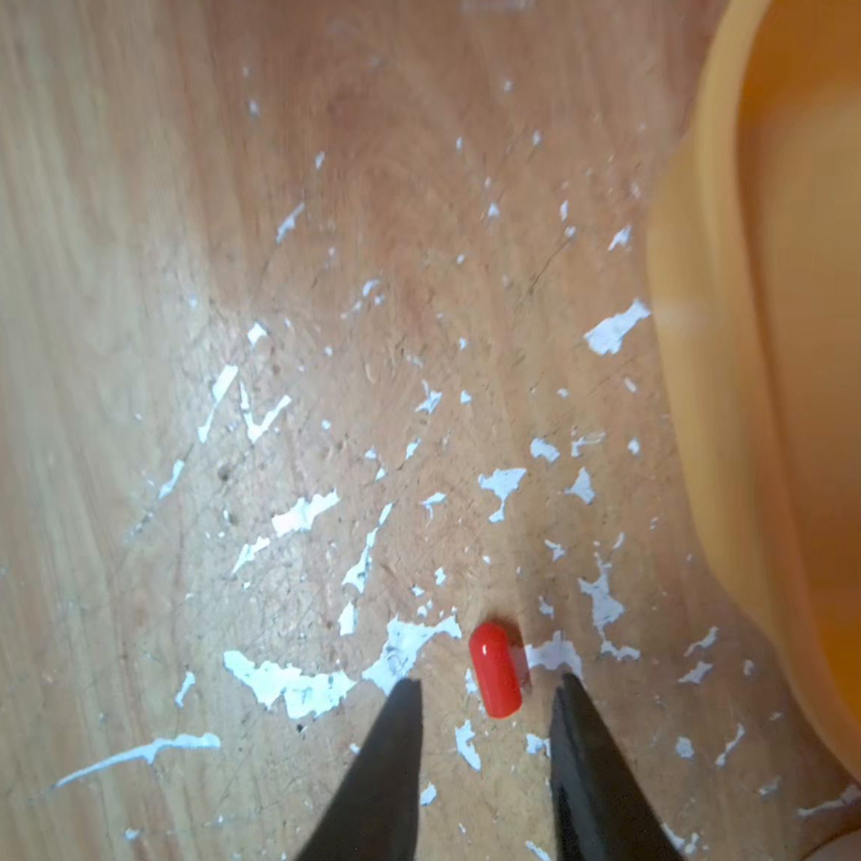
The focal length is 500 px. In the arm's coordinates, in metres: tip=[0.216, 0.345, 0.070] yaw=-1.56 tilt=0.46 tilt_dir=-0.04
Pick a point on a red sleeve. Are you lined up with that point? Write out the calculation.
Red sleeve: pixel (494, 669)
Going straight down, the gripper lands at: (485, 598)
Offset right in the picture ~ 0.003 m
Offset up in the picture ~ -0.017 m
Picture right, in the arm's axes = (cos(yaw), sin(yaw)) = (cos(-1.56), sin(-1.56)) = (0.011, -1.000)
Picture up, in the arm's axes = (-sin(yaw), cos(yaw)) = (1.000, 0.011)
Move = offset right * picture right + offset up * picture up = 0.003 * (0.011, -1.000) + (-0.017) * (1.000, 0.011) = (-0.017, -0.003) m
New position = tip + move = (0.216, 0.345) + (-0.017, -0.003) = (0.199, 0.342) m
Distance to move = sqrt((-0.017)**2 + (-0.003)**2) = 0.017 m
Lined up (within 0.02 m)? 0.017 < 0.02, so yes
